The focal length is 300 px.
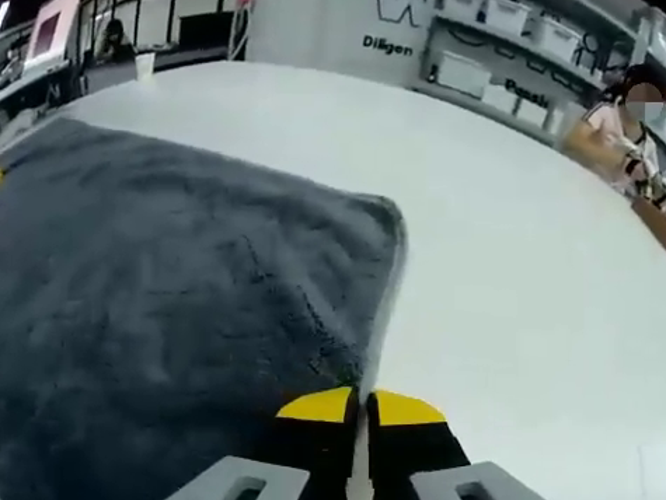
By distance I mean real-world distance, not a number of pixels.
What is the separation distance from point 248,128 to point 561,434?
426 mm

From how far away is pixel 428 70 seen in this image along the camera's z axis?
2072 millimetres

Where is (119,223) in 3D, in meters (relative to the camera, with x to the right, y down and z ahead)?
(-0.155, -0.020, 0.174)

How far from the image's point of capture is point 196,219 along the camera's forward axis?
19.0cm

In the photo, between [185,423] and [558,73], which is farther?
[558,73]

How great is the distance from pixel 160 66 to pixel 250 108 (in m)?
2.311

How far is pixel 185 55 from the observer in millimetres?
1995

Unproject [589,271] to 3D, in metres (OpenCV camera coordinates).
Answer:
(0.274, 0.022, 0.230)

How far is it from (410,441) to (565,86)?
9.661ft

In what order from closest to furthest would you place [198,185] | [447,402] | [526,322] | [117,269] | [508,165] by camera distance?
[447,402] → [117,269] → [526,322] → [198,185] → [508,165]

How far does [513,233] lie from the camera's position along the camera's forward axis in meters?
0.253

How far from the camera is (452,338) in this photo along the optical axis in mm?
150

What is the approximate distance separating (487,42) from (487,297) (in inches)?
105.54

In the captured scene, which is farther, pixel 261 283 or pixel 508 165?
pixel 508 165

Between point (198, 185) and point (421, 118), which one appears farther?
point (421, 118)

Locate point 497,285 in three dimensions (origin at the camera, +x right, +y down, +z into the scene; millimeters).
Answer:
(118, 25, 190)

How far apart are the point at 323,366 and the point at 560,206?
0.432 meters

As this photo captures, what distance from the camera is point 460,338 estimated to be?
0.150m

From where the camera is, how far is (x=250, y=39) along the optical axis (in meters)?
2.340

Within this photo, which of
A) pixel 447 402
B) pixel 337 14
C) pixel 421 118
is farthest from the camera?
pixel 337 14

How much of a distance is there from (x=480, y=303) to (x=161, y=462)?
0.638ft

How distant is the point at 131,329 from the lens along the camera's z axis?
11.8cm

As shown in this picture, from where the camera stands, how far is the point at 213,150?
0.284 m
